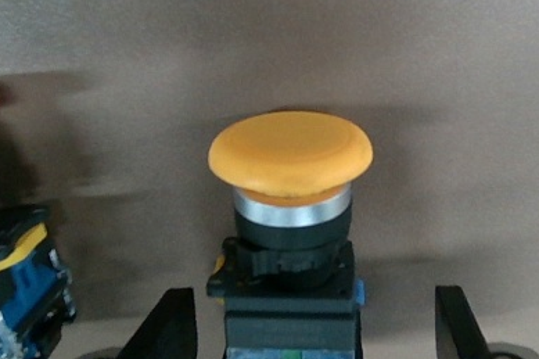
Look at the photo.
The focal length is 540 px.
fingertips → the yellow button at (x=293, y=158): 0.063 m.
